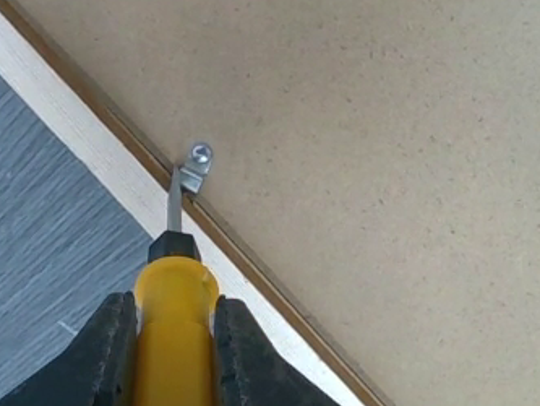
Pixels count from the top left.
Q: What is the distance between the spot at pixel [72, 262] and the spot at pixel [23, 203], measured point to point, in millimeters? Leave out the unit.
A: 27
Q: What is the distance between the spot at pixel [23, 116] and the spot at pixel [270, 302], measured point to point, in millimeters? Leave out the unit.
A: 105
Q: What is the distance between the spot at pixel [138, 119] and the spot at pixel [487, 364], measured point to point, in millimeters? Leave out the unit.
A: 132
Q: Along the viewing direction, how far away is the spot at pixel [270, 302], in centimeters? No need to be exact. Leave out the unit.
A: 22
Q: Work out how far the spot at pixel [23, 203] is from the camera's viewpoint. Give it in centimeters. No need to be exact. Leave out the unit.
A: 24
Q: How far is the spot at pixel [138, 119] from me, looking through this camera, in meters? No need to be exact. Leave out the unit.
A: 0.21
